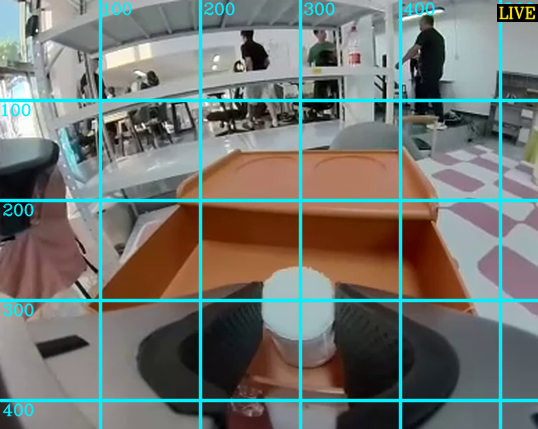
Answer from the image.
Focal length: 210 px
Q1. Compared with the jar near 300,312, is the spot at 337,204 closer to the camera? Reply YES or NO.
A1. NO

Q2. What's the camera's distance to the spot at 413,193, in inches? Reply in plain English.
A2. The camera is 6.2 in from the spot at 413,193.

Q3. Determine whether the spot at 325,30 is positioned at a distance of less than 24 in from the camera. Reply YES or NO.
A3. NO

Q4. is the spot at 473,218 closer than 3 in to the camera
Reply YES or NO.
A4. NO

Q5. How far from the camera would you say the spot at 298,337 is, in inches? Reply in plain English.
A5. I'd estimate 3.8 in.

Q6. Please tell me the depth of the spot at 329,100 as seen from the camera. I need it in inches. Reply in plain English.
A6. Its depth is about 109.6 in.

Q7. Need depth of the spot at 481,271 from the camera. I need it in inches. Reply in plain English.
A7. The camera is 5.7 in from the spot at 481,271.

